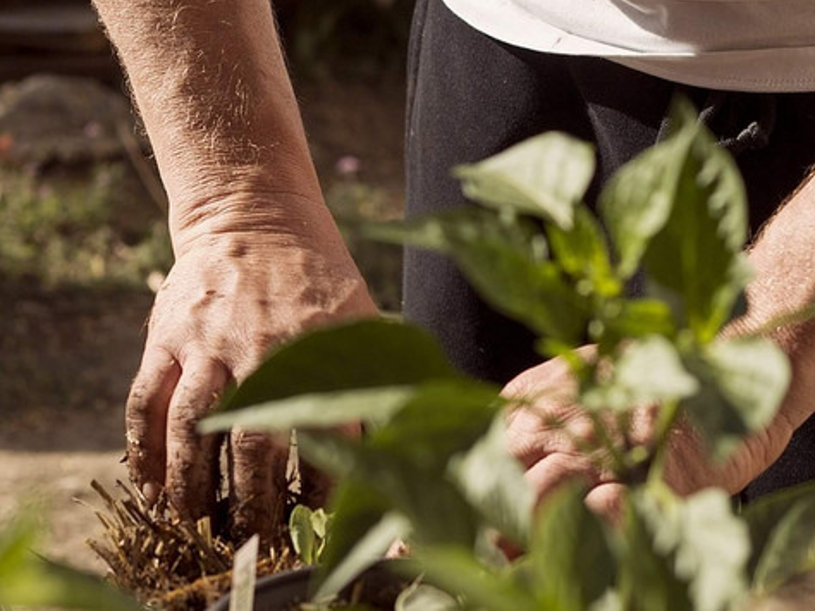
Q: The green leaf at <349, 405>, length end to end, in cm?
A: Judging from the image, the green leaf at <349, 405> is about 10.0 centimeters long.
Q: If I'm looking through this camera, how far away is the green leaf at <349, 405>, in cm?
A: The z-distance from the camera to the green leaf at <349, 405> is 92.9 centimeters.
